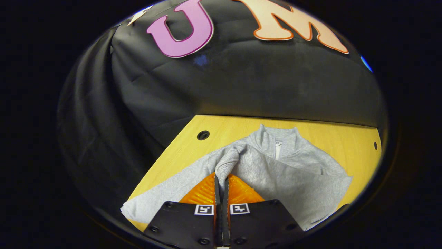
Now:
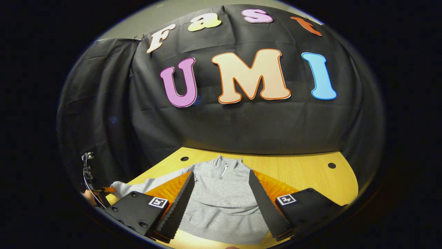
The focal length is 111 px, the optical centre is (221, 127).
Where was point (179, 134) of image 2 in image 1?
[188, 97]
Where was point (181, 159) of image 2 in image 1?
[199, 136]
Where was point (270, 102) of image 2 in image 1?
[330, 51]
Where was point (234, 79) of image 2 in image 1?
[273, 14]
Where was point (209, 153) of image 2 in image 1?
[238, 121]
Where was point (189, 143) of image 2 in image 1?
[206, 108]
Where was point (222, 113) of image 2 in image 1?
[259, 55]
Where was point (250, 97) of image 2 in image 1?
[306, 37]
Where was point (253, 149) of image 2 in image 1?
[307, 115]
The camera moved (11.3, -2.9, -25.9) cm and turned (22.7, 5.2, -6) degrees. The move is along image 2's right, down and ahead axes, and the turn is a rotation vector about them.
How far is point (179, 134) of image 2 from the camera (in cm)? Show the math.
Same point in image 1: (188, 97)
Lens distortion: too large to triangulate
Depth ≈ 75.7 cm
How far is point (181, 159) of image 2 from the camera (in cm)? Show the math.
Same point in image 1: (199, 136)
Lens distortion: too large to triangulate
Depth ≈ 65.2 cm
